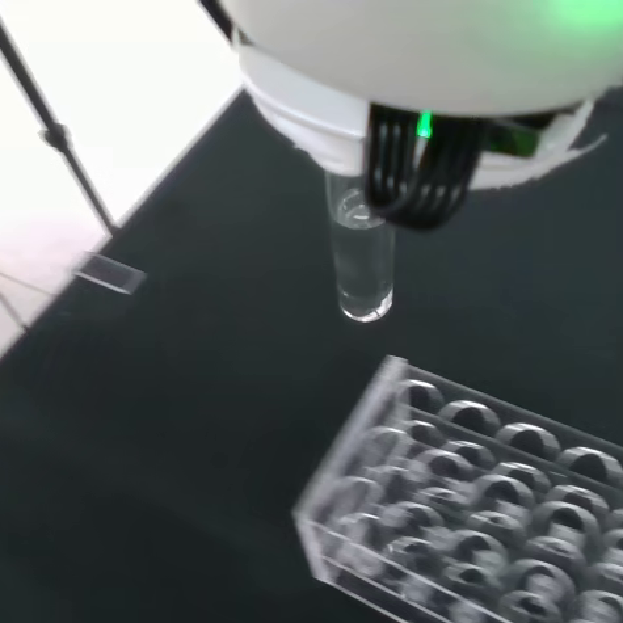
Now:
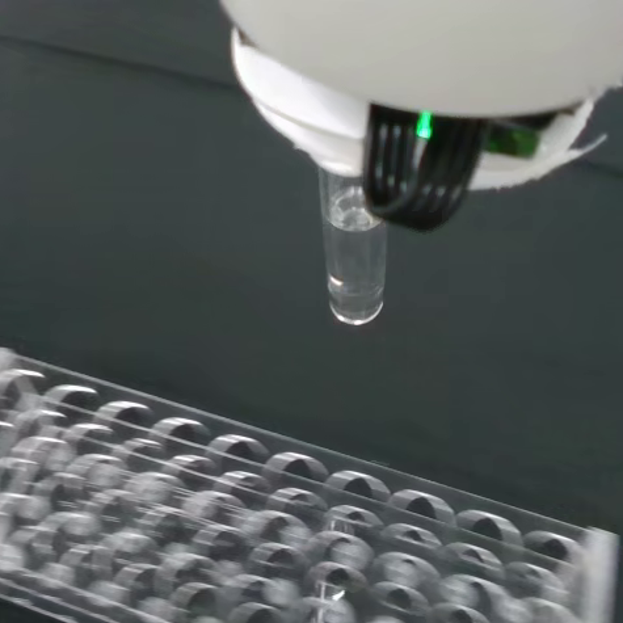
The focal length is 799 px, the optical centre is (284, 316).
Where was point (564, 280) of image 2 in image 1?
out of view
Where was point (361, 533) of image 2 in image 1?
out of view
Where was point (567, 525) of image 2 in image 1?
out of view
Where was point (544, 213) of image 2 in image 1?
out of view
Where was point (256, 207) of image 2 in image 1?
[606, 231]
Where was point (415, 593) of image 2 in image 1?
out of view
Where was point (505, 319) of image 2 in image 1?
out of view
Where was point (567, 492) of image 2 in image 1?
out of view
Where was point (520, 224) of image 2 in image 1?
out of view
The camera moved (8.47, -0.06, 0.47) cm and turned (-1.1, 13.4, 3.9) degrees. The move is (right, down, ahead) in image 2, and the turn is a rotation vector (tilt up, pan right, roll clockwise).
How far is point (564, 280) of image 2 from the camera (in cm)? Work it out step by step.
Match in image 1: out of view, so can't triangulate
Estimated depth ≈ 44.9 cm
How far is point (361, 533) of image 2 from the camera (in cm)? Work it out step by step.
Match in image 1: out of view, so can't triangulate
Estimated depth ≈ 36.0 cm
